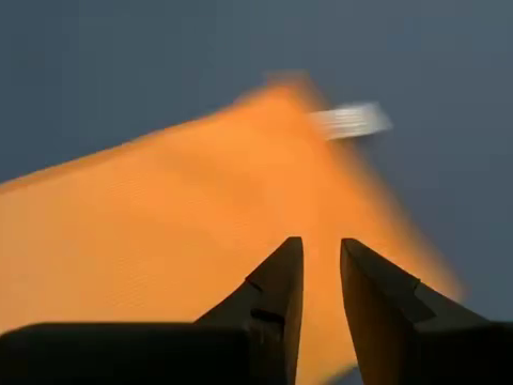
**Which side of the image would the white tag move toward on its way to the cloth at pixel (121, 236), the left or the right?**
left

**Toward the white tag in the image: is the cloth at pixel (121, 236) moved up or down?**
up

